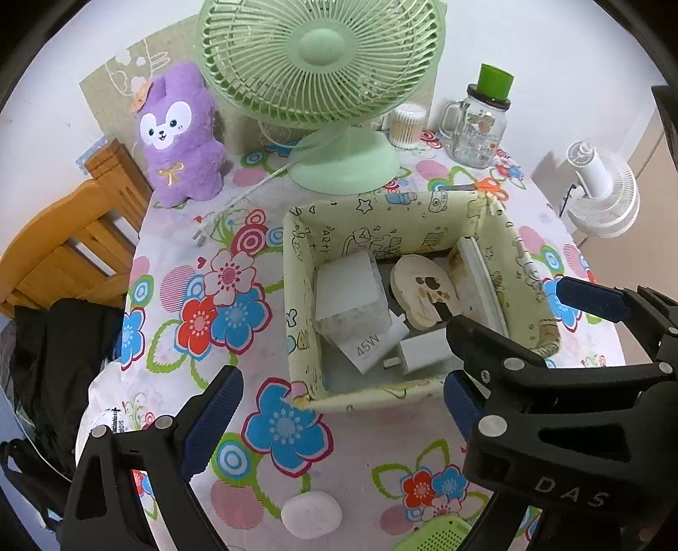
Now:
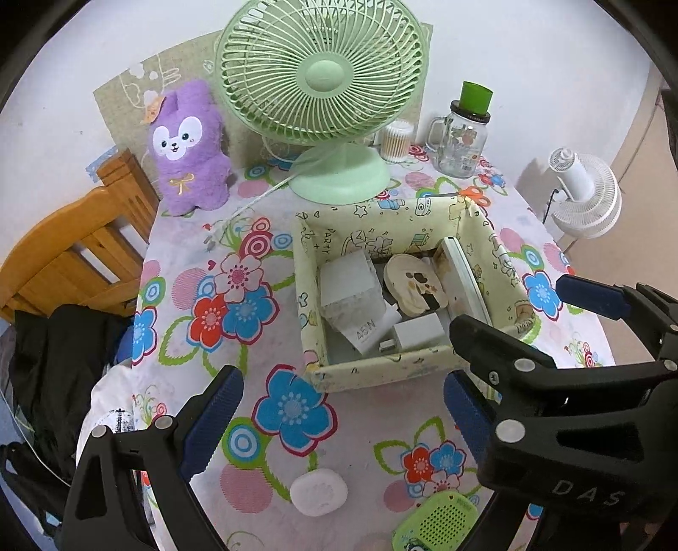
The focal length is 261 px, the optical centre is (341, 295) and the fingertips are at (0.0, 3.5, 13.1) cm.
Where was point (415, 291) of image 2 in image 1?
[426, 300]
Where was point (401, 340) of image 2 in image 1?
[407, 360]
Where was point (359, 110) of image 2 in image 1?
[364, 88]
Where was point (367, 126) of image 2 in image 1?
[374, 107]
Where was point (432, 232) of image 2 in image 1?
[448, 231]
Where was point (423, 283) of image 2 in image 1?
[435, 290]
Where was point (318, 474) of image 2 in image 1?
[311, 498]
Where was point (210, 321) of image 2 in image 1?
[198, 325]
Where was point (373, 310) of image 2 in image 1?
[377, 323]
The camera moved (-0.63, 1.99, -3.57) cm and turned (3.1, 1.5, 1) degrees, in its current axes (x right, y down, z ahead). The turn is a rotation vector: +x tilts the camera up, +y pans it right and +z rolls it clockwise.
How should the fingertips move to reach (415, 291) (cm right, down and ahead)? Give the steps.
In image 1: (426, 300)
Lens distortion: small
Corrected for the turn = (426, 300) rotated by (-3.1, -1.5, -1) degrees = (419, 313)
Shift in y = 313 - 291 = 22 px
Pixels from centre = 313 - 295 = 18 px
Depth = (focal length * move down - pixels from centre * move ahead) / shift = (261 * 1.99 - 18 * (-3.57)) / 22 = (519.39 - (-64.26)) / 22 = 583.65 / 22 = 26.5 cm
Right of the camera: about 7.8 cm
Down from the camera: about -0.4 cm
From the fingertips = (right, down, depth) - fingertips = (7.8, -0.4, 26.5) - (0.0, 3.5, 13.1) = (7.8, -3.9, 13.4) cm
Between the fingers? no
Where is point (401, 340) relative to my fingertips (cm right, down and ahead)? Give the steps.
In image 1: (407, 360)
Lens distortion: small
Corrected for the turn = (407, 360) rotated by (-3.1, -1.5, -1) degrees = (402, 374)
Shift in y = 374 - 340 = 34 px
Pixels from centre = 374 - 295 = 79 px
Depth = (focal length * move down - pixels from centre * move ahead) / shift = (261 * 1.99 - 79 * (-3.57)) / 34 = (519.39 - (-282.03)) / 34 = 801.42 / 34 = 23.6 cm
Right of the camera: about 5.6 cm
Down from the camera: about 4.2 cm
From the fingertips = (right, down, depth) - fingertips = (5.6, 4.2, 23.6) - (0.0, 3.5, 13.1) = (5.6, 0.7, 10.5) cm
Between the fingers? no
